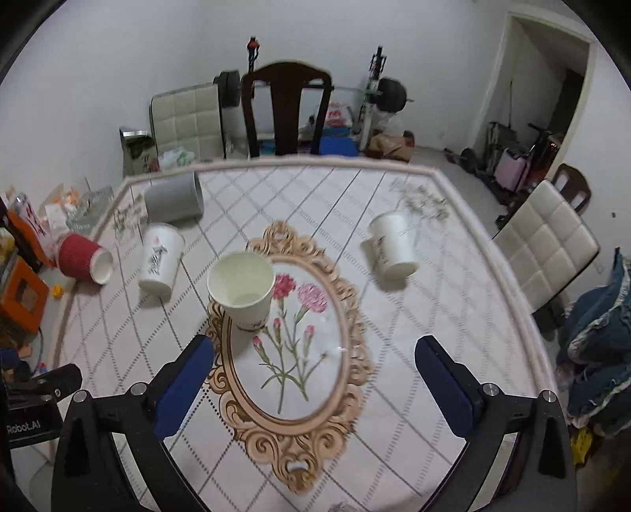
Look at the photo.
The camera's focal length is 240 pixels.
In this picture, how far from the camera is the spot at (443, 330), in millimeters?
325 mm

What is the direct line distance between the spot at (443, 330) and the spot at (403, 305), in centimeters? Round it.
8 cm

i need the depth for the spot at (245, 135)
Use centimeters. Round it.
203 cm

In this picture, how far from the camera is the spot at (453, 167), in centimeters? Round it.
237 cm

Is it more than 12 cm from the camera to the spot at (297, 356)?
yes

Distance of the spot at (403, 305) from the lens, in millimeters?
348 mm

